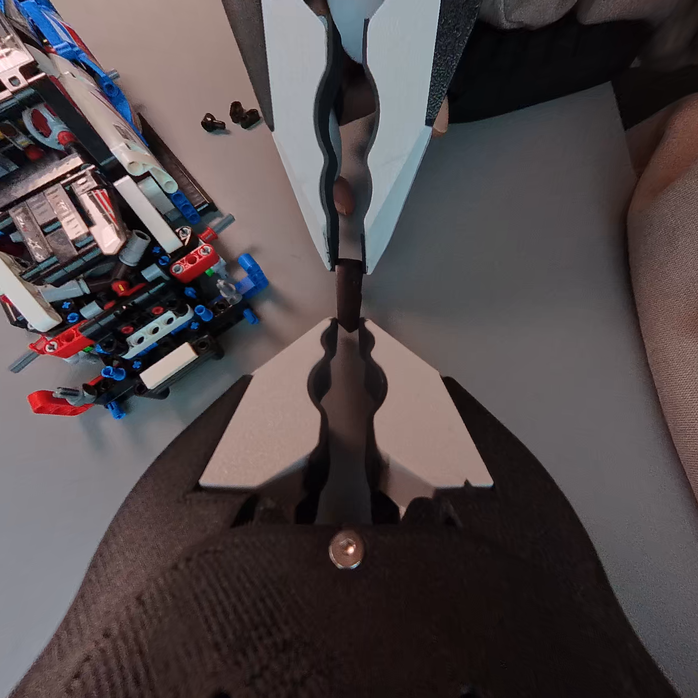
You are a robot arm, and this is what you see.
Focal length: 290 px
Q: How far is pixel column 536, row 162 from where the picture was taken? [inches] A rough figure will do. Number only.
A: 7
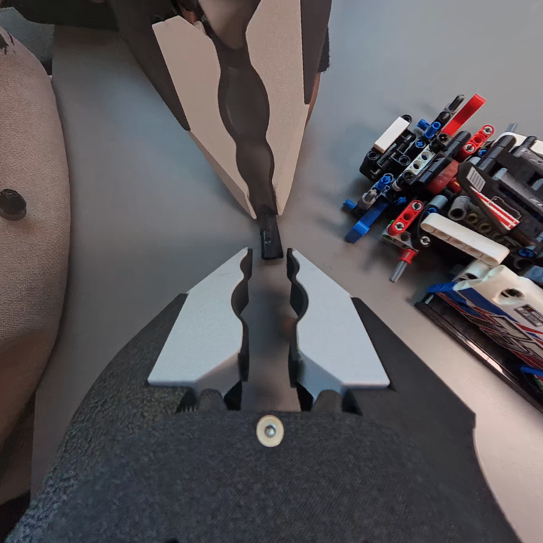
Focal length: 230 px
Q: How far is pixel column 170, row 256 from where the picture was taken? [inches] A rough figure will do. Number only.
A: 7
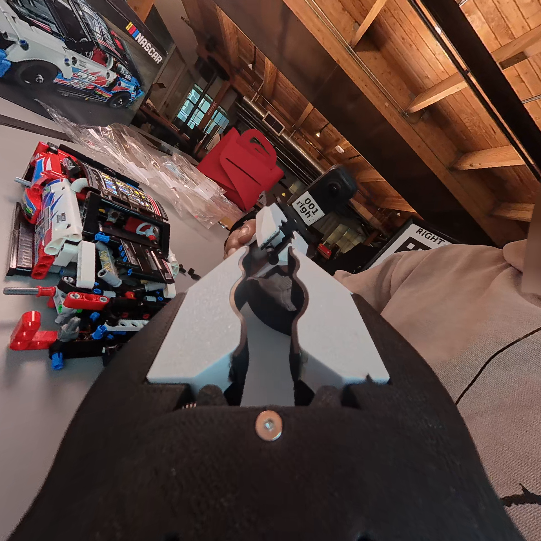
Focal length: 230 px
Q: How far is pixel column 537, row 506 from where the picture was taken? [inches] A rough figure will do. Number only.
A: 6
